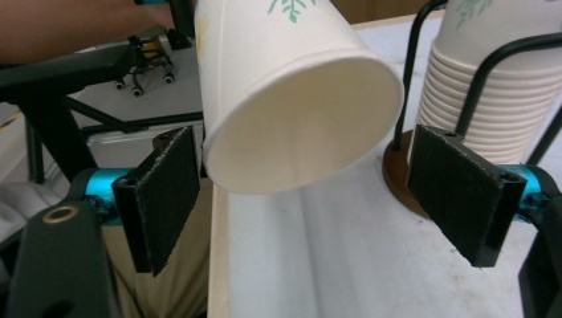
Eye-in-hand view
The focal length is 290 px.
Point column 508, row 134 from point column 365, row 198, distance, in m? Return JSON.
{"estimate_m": 0.104}

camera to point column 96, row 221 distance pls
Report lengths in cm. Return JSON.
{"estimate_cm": 6.2}

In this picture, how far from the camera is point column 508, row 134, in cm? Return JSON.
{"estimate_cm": 16.8}

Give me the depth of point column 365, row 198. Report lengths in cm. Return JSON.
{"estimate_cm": 23.4}

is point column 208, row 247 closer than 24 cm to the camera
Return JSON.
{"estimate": false}

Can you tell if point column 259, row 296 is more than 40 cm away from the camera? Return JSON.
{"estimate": false}

